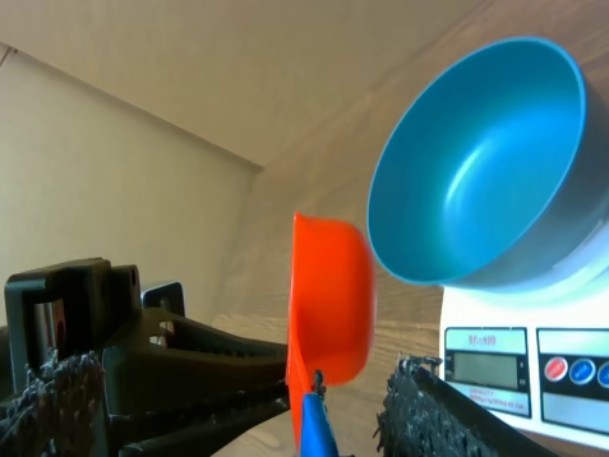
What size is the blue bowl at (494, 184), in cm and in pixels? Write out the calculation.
Physical span ≈ 15.6 cm
Opposite edges: (384, 264), (593, 90)
Span in the image = √((593 − 384)² + (264 − 90)²) = 272 px
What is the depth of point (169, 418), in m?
0.134
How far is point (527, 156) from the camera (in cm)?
29.1
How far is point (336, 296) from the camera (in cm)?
13.4
